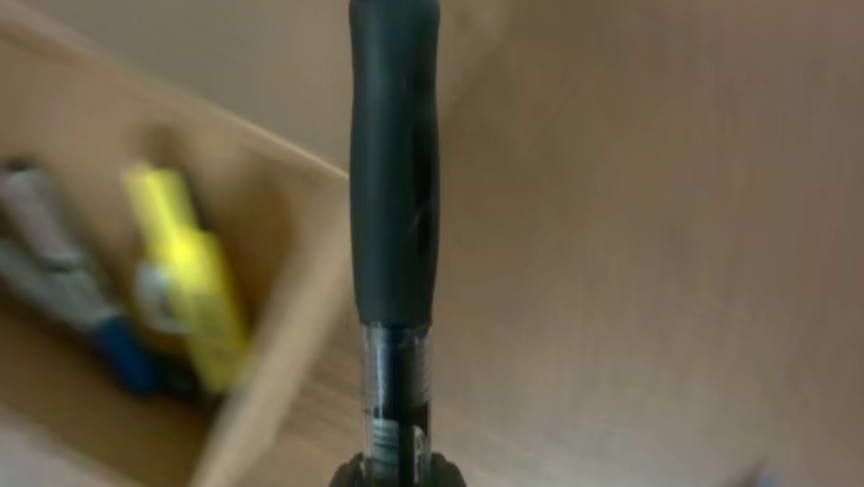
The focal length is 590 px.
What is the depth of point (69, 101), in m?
0.309
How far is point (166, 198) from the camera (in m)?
0.294
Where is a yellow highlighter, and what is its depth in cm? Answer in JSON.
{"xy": [184, 286], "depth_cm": 29.3}
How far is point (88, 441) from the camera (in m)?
0.222
